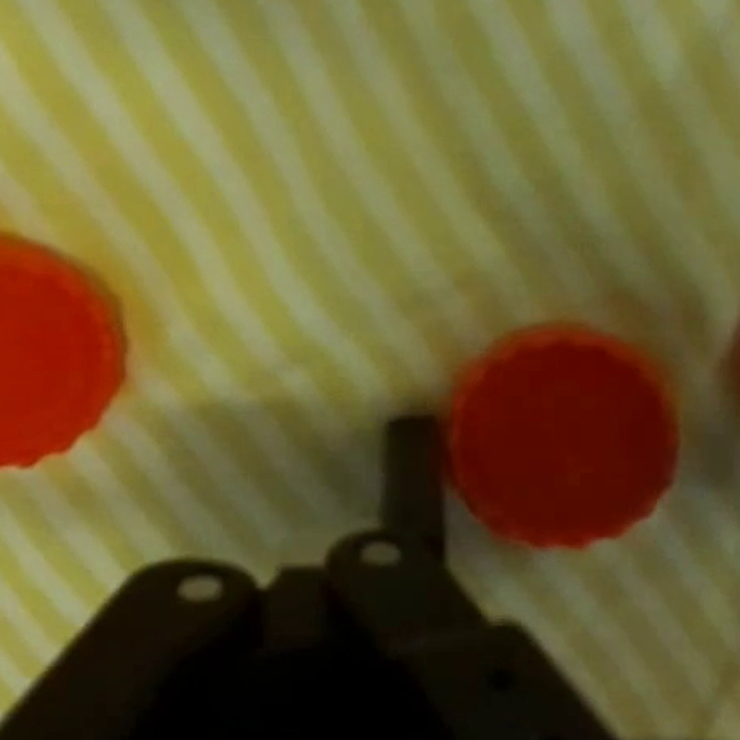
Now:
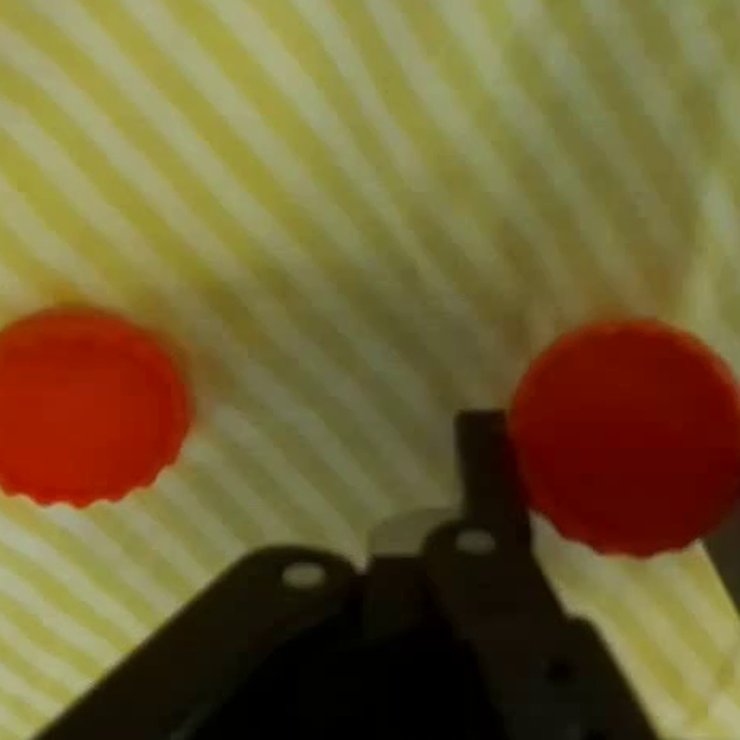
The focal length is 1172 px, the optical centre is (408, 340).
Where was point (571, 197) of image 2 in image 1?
[565, 152]
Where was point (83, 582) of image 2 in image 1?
out of view
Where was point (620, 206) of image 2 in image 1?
[618, 168]
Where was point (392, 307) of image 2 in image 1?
[360, 267]
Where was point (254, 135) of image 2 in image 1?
[224, 47]
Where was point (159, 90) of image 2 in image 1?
out of view
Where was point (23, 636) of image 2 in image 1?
out of view
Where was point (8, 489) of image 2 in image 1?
out of view
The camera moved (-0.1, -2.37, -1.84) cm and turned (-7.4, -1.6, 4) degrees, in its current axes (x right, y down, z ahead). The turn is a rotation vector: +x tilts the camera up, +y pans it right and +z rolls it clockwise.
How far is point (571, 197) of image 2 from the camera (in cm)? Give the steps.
Same point in image 1: (565, 152)
Lens distortion: small
With the camera's turn undone = (565, 152) rotated by (7.4, 1.6, -4) degrees = (584, -21)
Parallax in y = -21 - 197 = -218 px
Pixels from centre = -21 - 340 = -361 px
Depth = (focal length * move down - pixels from centre * move ahead) / parallax = (1172 * (-2.37) - (-361) * (-1.84)) / (-218) = (-2777.64 - 664.24) / (-218) = -3441.88 / (-218) = 15.8 cm
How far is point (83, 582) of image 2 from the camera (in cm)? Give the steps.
Same point in image 1: out of view, so can't triangulate
Depth ~ 19.2 cm
